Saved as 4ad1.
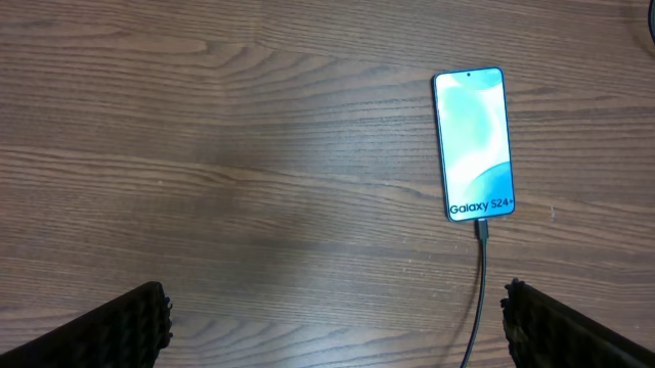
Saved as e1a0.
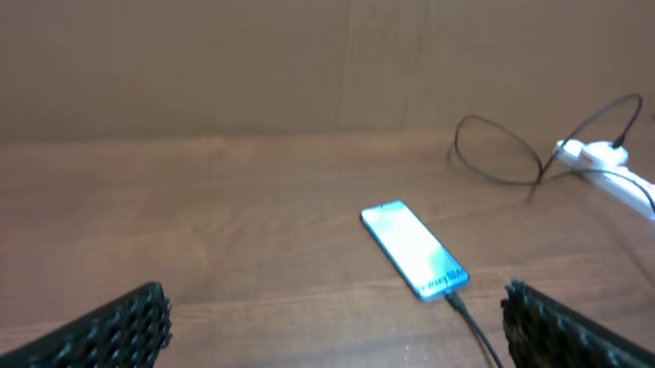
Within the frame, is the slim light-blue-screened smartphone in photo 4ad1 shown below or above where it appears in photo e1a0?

Above.

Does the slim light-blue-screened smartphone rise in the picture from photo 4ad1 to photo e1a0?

No.

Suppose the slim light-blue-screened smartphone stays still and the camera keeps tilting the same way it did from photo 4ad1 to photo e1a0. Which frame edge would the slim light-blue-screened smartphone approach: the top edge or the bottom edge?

The bottom edge.

